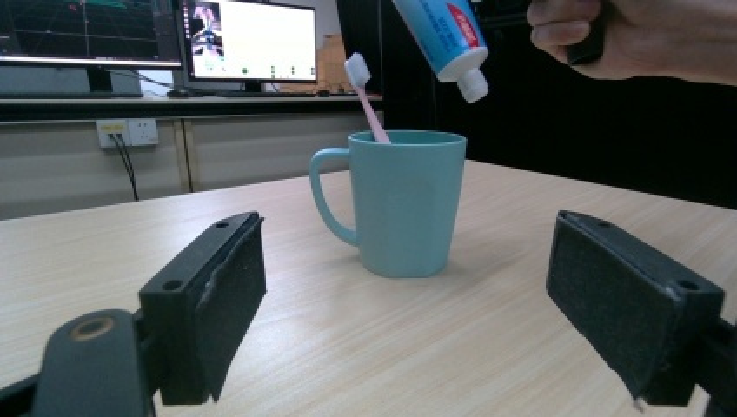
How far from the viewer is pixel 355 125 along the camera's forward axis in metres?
1.862

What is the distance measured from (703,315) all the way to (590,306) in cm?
2.3

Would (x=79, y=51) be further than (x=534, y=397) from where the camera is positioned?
Yes

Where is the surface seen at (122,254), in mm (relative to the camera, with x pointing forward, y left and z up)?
(320, 211, -39)

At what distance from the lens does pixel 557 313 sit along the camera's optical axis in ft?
0.782

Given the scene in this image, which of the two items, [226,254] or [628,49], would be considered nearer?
[226,254]

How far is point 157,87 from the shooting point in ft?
5.303

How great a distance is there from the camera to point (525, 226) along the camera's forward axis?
0.392 m

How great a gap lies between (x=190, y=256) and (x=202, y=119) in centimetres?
149.2

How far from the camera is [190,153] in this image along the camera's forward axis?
4.621ft

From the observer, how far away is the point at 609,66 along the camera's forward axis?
25.0 centimetres

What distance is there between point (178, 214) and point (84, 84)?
1547 millimetres

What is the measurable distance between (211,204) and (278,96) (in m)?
1.103

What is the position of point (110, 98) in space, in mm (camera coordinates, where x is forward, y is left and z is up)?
(1132, 782, 336)

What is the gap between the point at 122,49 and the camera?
1.479 meters

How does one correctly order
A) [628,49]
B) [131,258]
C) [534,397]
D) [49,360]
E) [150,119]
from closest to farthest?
[49,360], [534,397], [628,49], [131,258], [150,119]

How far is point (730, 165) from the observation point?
925 mm

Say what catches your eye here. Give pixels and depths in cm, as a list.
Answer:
- mug (400, 204): 25.8 cm
- cap (473, 84): 26.1 cm
